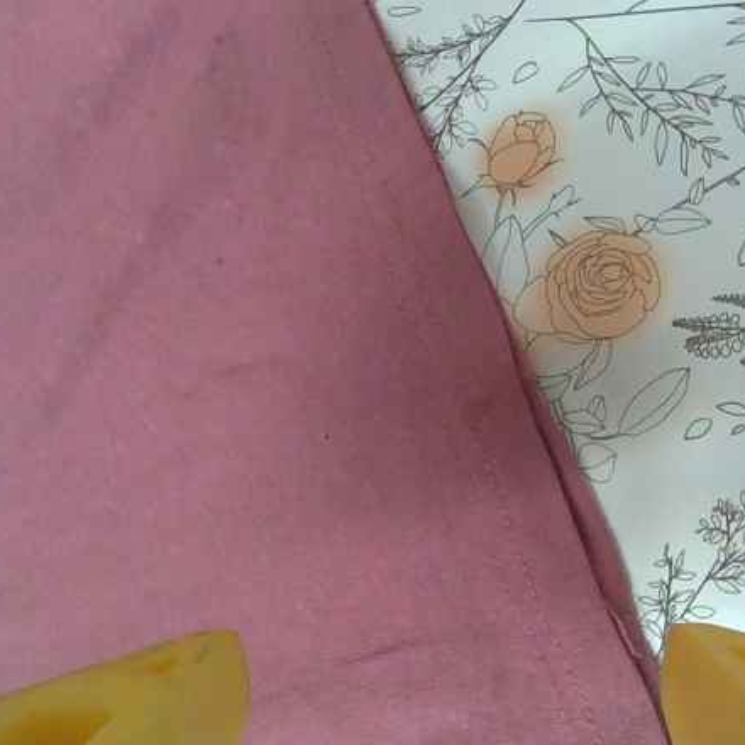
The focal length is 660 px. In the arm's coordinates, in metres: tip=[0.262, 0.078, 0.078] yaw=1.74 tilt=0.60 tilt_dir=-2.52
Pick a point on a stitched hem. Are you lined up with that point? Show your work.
Stitched hem: at (518, 507)
Spot straight below the gripper: (531, 583)
Offset right in the image ≈ -0.002 m
Offset up in the image ≈ 0.018 m
Image right, in the arm's axes = (cos(yaw), sin(yaw)) = (cos(1.74), sin(1.74)) = (-0.168, 0.986)
Image up, in the arm's axes = (-sin(yaw), cos(yaw)) = (-0.986, -0.168)
Move = offset right × image right + offset up × image up = -0.002 × (-0.168, 0.986) + 0.018 × (-0.986, -0.168) = (-0.017, -0.005) m
Target = tip + move = (0.262, 0.078) + (-0.017, -0.005) = (0.245, 0.073) m
Length of the move = √((-0.017)² + (-0.005)²) = 0.018 m
Lined up (within 0.02 m)? 0.018 < 0.02, so yes
